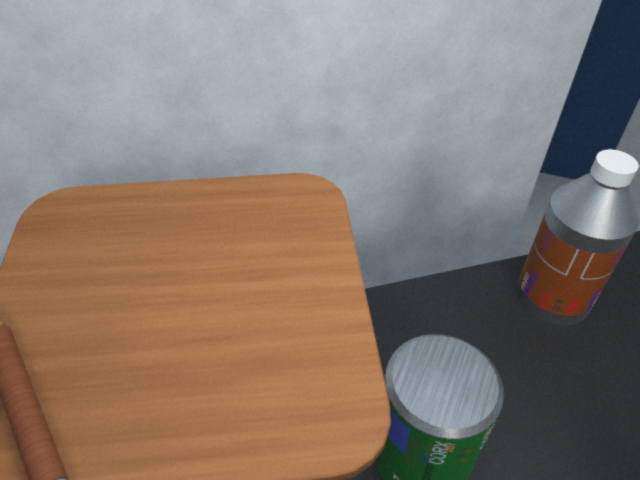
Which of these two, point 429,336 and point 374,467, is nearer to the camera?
point 429,336

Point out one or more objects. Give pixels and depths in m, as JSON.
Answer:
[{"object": "bottle", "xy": [580, 241], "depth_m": 0.452}]

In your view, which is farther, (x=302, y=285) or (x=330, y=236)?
(x=330, y=236)

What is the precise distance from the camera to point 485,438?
1.165 feet

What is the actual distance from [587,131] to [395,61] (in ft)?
4.136

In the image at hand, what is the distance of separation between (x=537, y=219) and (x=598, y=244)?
1.406 meters

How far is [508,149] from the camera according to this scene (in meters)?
0.939

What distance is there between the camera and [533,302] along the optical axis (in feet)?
1.711

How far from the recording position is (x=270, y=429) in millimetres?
248

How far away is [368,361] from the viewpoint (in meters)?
0.273

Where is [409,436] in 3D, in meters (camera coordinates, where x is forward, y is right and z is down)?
(0.350, 0.055, 0.121)

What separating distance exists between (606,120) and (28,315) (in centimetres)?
182.0

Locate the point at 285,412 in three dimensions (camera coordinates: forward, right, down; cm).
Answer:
(25.3, -1.5, 7.7)

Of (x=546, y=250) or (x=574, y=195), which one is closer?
(x=574, y=195)

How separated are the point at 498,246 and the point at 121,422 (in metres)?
0.978

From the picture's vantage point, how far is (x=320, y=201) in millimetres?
353

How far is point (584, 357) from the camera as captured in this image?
49.9 cm

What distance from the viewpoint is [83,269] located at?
1.022 feet
